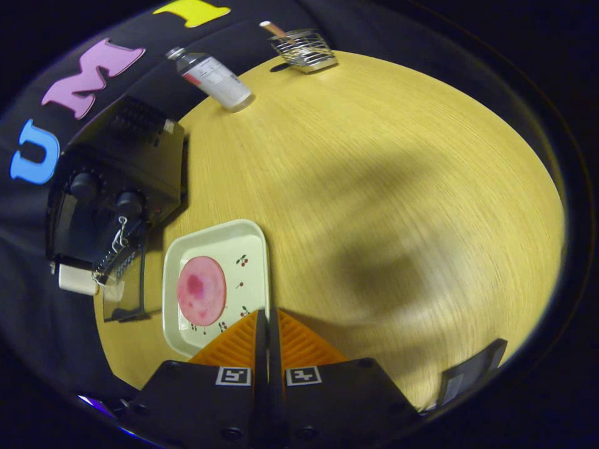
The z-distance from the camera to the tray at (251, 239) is 184 mm.
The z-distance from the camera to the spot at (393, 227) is 139 mm.
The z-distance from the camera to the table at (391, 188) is 148 mm.
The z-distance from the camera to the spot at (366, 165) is 164 mm.
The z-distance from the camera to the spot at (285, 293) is 155 mm.
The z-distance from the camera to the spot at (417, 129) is 153 mm.
